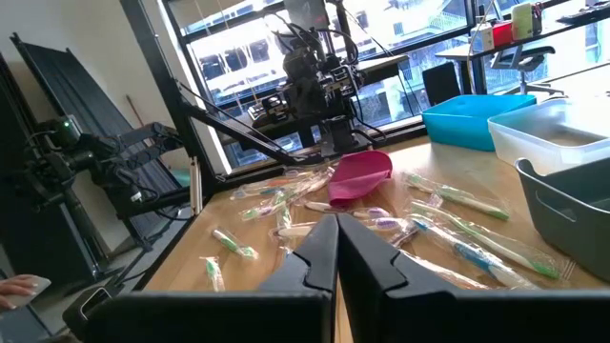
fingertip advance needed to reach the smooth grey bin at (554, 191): 150 mm.
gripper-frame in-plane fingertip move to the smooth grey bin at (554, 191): 200 mm right / 55 mm down.
